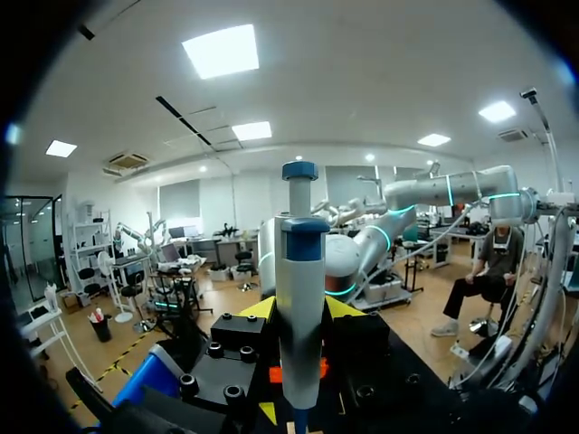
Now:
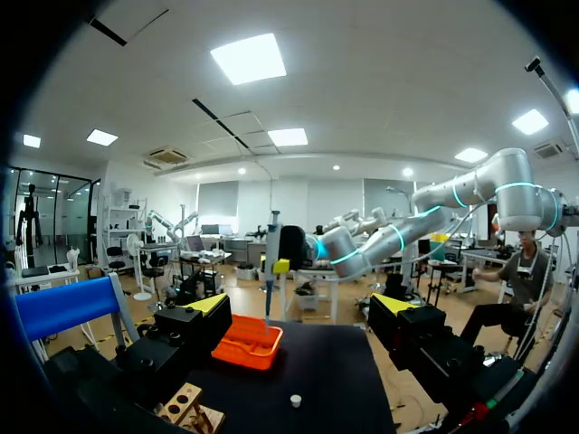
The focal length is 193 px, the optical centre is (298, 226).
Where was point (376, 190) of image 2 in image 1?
[337, 176]
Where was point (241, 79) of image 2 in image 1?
[210, 73]
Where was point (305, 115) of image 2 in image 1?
[270, 108]
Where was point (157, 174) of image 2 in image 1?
[118, 182]
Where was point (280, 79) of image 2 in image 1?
[252, 72]
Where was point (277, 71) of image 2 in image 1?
[250, 65]
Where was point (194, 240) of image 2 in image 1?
[168, 249]
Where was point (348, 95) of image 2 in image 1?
[318, 87]
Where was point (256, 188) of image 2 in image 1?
[217, 185]
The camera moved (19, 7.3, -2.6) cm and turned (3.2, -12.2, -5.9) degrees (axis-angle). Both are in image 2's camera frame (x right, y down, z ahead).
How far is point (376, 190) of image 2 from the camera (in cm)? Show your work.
In image 1: (337, 176)
Lens distortion: too large to triangulate
Depth by eye ≈ 510.7 cm
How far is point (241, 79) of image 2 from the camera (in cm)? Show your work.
In image 1: (210, 73)
Lens distortion: too large to triangulate
Depth by eye ≈ 144.4 cm
